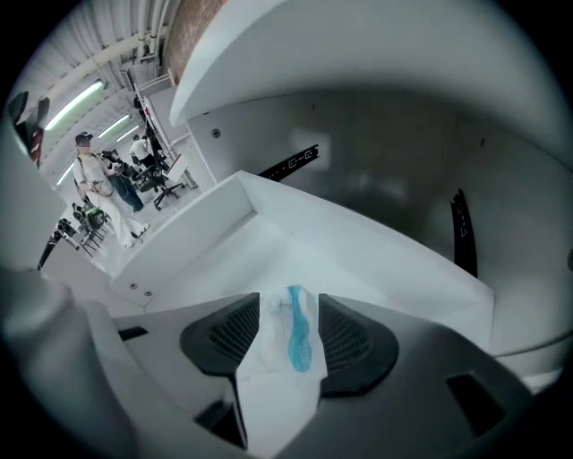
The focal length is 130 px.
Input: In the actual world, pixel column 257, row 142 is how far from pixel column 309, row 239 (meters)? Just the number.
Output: 0.214
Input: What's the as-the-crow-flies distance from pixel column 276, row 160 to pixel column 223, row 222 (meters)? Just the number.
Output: 0.181
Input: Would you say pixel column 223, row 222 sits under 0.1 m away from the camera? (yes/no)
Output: no
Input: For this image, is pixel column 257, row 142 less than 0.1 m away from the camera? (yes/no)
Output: no
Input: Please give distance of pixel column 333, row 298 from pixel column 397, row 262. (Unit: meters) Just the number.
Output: 0.061
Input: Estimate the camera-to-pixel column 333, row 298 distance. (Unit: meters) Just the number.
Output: 0.098
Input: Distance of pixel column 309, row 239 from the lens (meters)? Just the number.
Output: 0.178
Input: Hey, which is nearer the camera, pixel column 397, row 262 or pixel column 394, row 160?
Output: pixel column 397, row 262
